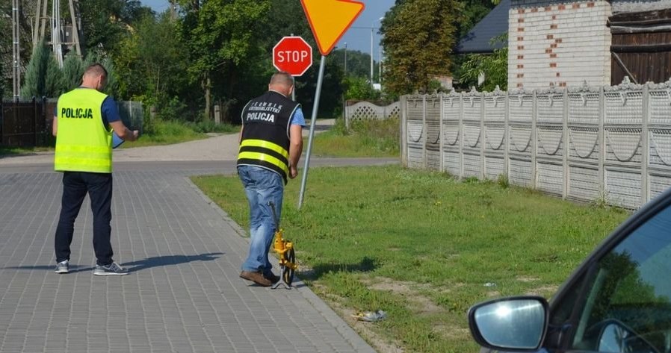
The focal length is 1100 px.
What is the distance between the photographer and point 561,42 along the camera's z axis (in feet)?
75.5

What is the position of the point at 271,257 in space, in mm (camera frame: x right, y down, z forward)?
(-653, 825, 11281)

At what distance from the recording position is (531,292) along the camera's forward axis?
28.9 ft

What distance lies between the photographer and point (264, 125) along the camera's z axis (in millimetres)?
9289

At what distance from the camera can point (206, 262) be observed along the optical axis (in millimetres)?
10836

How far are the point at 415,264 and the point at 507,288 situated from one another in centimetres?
158

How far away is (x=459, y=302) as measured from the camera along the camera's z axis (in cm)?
846

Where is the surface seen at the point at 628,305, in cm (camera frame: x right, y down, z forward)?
(78, 34, 293)

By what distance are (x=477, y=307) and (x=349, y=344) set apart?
13.7ft

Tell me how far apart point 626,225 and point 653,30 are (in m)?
19.1

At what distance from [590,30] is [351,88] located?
140 ft

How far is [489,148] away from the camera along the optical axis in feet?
64.0

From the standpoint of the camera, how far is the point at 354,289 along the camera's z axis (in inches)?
357

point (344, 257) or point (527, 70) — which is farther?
point (527, 70)

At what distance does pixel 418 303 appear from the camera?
28.1 feet

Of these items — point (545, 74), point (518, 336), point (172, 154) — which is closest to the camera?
point (518, 336)

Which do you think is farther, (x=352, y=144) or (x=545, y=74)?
(x=352, y=144)

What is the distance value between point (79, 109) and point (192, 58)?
184 ft

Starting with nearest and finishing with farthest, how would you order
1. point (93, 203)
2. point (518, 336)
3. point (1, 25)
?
1. point (518, 336)
2. point (93, 203)
3. point (1, 25)

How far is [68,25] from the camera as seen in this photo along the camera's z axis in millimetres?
53938

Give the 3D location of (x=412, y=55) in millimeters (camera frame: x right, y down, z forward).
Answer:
(3348, -5240, 47750)

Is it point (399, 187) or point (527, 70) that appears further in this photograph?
point (527, 70)

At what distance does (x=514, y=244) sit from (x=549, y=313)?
8.66 metres
